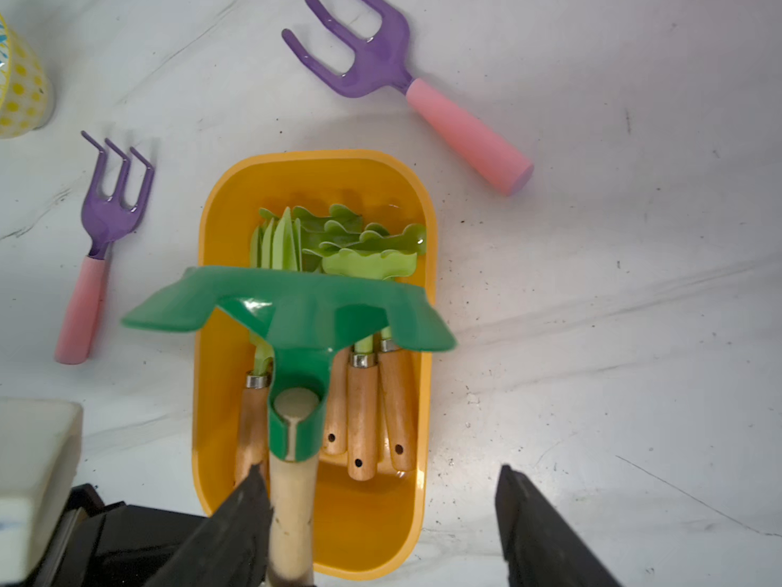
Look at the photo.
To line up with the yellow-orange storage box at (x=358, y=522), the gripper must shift left.
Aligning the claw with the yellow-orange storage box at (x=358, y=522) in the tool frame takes 2.2 centimetres left and 16.2 centimetres down.
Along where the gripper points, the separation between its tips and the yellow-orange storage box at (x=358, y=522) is 9.5 centimetres.
